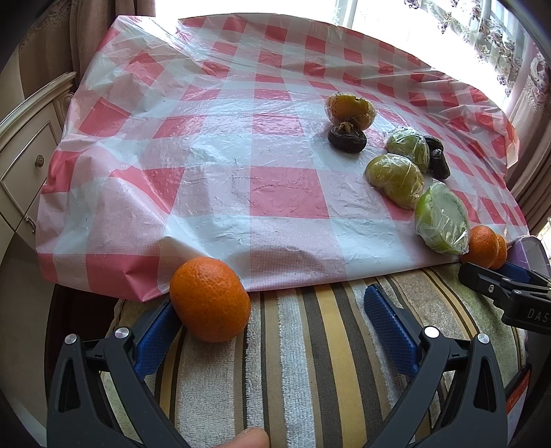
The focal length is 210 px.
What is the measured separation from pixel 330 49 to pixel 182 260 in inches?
25.25

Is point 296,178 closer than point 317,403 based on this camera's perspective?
No

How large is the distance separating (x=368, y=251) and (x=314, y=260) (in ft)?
0.133

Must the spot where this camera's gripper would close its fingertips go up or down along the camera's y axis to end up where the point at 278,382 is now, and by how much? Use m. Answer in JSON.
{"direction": "down", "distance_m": 0.037}

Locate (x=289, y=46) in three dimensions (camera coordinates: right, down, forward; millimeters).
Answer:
(34, -477, 404)

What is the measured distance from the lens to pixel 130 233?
0.093m

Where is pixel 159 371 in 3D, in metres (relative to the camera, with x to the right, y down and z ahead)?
(-0.058, 0.071, 0.076)

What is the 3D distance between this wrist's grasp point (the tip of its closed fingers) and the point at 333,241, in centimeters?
4.6

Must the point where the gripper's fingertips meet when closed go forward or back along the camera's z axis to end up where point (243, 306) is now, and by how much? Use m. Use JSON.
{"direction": "back", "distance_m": 0.044}

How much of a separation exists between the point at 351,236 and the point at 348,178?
6.4 cm

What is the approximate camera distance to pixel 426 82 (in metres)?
0.416

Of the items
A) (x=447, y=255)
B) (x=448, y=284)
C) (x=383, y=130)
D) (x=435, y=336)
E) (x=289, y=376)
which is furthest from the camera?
(x=383, y=130)

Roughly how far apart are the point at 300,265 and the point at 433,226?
0.100 m

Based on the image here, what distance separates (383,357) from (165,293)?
0.400ft

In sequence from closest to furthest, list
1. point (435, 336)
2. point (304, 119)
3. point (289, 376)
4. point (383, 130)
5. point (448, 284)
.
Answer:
point (435, 336)
point (289, 376)
point (448, 284)
point (304, 119)
point (383, 130)

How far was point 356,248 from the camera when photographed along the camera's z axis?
134 mm

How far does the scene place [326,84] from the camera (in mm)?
380

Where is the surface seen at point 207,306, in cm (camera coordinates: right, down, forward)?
(-2.8, 3.1, 7.7)

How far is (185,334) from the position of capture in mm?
93

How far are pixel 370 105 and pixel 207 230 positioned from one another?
208mm

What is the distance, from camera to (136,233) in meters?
0.094

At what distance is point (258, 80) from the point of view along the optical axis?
0.340m

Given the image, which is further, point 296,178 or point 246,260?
point 296,178

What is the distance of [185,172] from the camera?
6.38 inches

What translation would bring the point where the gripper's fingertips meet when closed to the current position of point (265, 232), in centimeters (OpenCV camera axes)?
(-0.7, -3.2, 0.2)

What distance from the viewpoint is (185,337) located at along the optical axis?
0.300 ft

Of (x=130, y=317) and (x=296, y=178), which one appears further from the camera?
(x=296, y=178)
